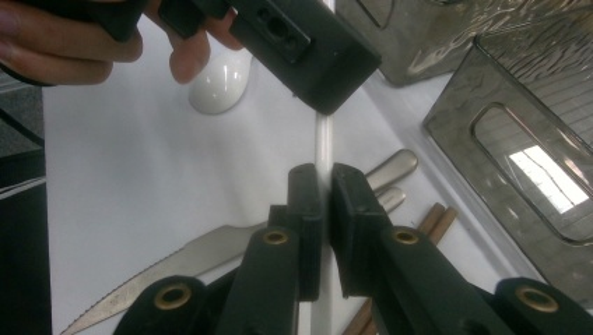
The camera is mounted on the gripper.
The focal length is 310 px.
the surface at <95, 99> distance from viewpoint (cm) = 22.8
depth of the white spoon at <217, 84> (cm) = 23.4
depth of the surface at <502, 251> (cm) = 19.0
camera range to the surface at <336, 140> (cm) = 22.4
